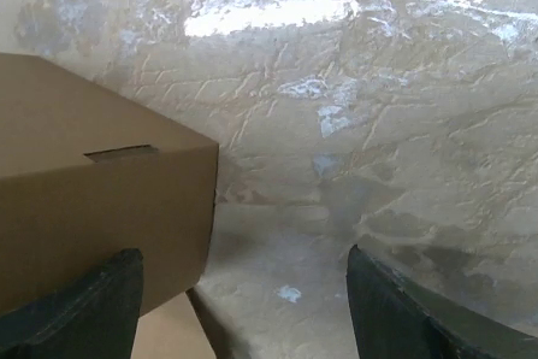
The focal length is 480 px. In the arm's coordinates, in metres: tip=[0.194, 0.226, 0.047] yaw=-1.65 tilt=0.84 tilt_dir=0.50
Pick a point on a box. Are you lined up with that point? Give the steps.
Box: at (5, 171)
Going straight down, the gripper lands at: (292, 233)
Offset right in the picture: about -0.028 m
Offset up in the picture: about 0.033 m
Picture right, in the arm's axes = (cos(yaw), sin(yaw)) = (cos(-1.65), sin(-1.65)) = (-0.079, -0.997)
Picture up, in the arm's axes = (-sin(yaw), cos(yaw)) = (0.997, -0.079)
Move = offset right * picture right + offset up * picture up = -0.028 * (-0.079, -0.997) + 0.033 * (0.997, -0.079) = (0.035, 0.025) m
Target = tip + move = (0.194, 0.226) + (0.035, 0.025) = (0.229, 0.251) m
Distance to move = sqrt(0.035^2 + 0.025^2) = 0.043 m
Lined up (within 0.02 m)? 0.043 >= 0.02, so no
